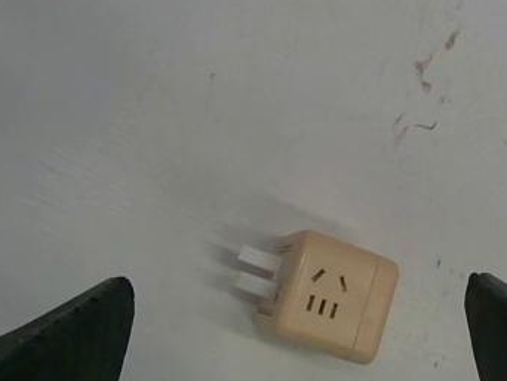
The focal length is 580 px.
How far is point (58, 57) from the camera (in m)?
0.32
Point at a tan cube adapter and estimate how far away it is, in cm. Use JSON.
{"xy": [325, 289], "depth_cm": 28.8}
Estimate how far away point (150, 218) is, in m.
0.32
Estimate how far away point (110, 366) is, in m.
0.13
